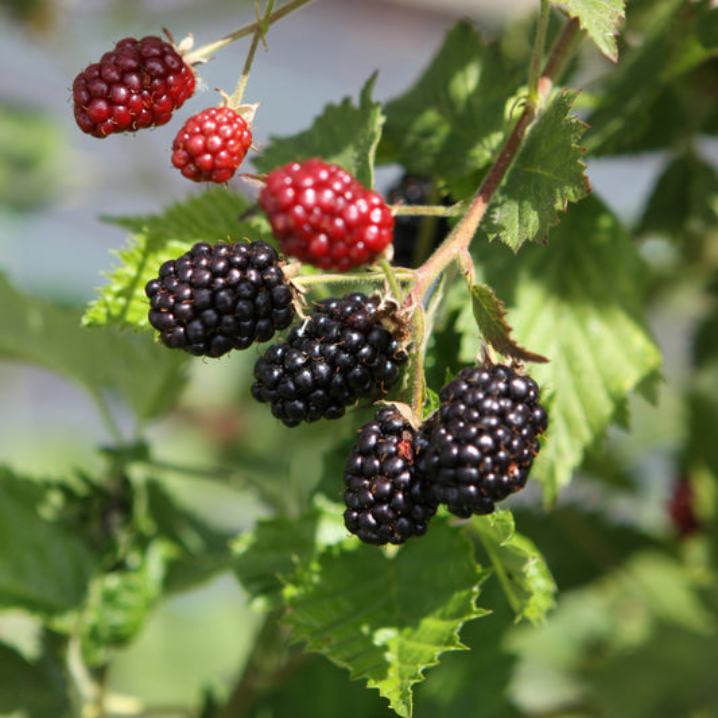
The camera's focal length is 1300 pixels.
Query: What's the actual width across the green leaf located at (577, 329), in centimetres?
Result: 3.6 cm
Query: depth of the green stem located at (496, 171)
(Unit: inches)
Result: 8.5 in
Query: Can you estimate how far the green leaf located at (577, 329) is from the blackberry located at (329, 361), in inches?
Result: 2.8 in
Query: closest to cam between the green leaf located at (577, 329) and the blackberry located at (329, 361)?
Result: the blackberry
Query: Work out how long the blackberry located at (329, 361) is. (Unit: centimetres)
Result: 2.3 cm
